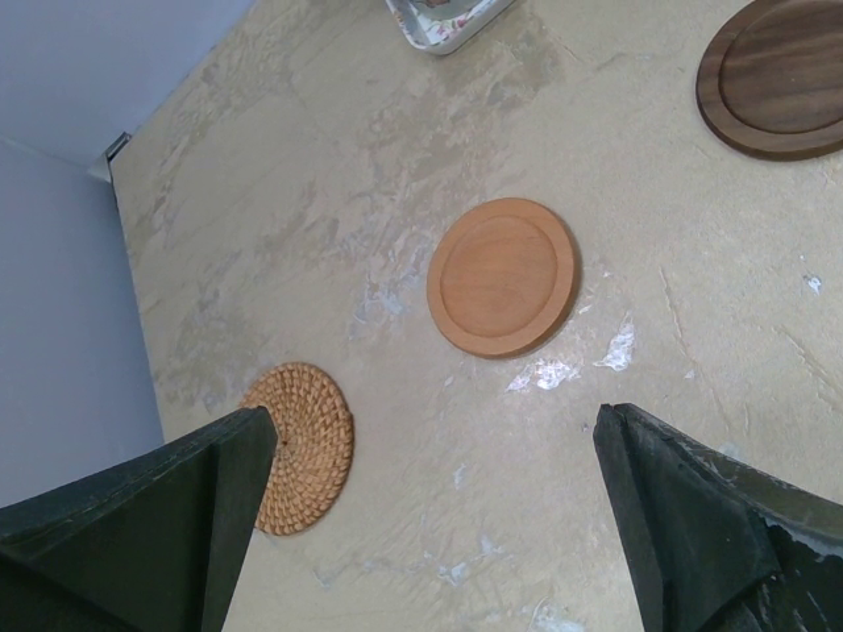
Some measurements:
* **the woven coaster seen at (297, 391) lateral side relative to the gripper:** Left.
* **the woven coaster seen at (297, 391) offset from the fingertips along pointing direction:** 0.132 m.
